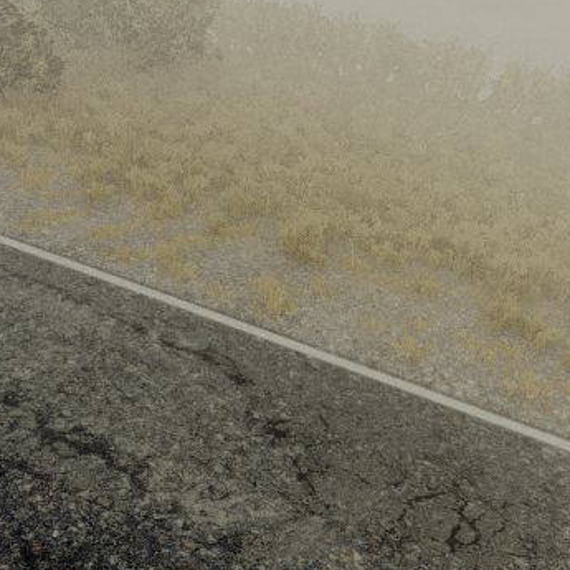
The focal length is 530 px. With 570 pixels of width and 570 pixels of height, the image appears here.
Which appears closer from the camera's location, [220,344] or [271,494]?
[271,494]

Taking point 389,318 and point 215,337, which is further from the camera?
point 389,318

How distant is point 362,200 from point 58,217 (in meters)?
5.23

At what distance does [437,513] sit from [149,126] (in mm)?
10764

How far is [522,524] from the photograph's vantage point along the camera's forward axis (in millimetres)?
4680

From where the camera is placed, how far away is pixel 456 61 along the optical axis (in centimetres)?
1688

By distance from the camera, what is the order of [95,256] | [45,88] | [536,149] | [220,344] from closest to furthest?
1. [220,344]
2. [95,256]
3. [536,149]
4. [45,88]

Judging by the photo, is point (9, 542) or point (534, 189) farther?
point (534, 189)

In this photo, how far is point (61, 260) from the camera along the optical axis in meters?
8.09

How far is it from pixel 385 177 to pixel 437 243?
7.10ft

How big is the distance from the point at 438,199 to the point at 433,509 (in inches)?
288

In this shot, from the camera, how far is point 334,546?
445 cm

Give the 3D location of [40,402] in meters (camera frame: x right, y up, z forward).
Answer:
(-2.45, -1.22, 5.70)

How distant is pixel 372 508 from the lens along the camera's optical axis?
4.78 metres

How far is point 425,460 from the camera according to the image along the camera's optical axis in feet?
17.4

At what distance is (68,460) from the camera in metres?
5.12

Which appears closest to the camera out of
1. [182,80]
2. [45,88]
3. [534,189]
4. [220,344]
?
[220,344]

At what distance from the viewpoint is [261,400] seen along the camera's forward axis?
5.90 m

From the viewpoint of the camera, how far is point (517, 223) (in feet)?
32.7

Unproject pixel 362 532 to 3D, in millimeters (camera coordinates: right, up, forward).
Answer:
(716, -2236, 4563)

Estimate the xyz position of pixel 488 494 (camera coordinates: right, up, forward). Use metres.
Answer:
(2.05, -2.11, 4.95)
